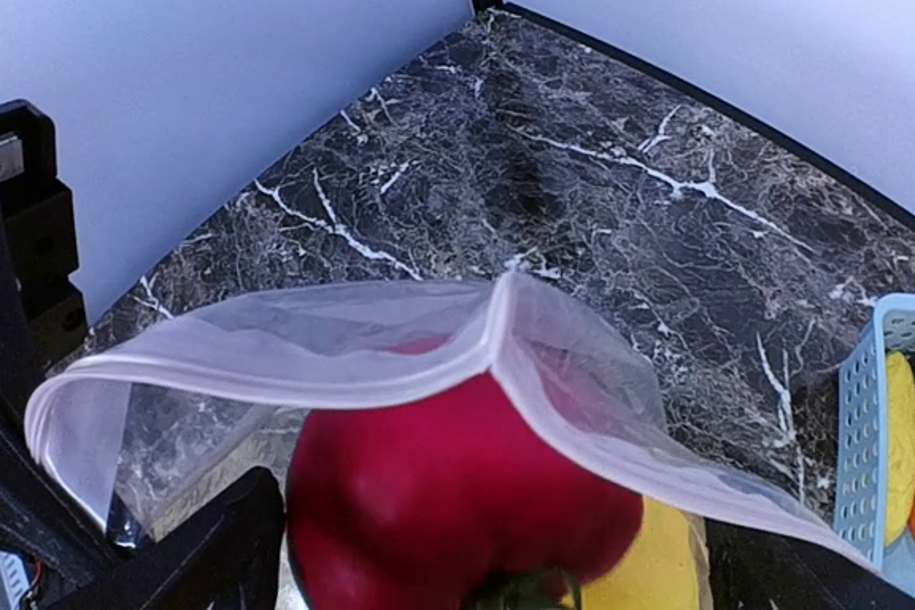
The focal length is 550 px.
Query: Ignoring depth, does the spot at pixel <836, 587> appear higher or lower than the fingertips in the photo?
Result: The spot at pixel <836, 587> is lower in the photo.
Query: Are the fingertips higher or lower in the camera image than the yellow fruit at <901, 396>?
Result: In the camera image, the fingertips appear lower than the yellow fruit at <901, 396>.
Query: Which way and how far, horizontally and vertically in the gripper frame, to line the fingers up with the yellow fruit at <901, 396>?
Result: Move the gripper 0.244m right and 0.112m down.
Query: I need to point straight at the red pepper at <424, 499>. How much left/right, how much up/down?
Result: Shift it 0.011m left and 0.016m up.
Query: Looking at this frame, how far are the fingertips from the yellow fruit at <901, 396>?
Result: Roughly 0.296m.
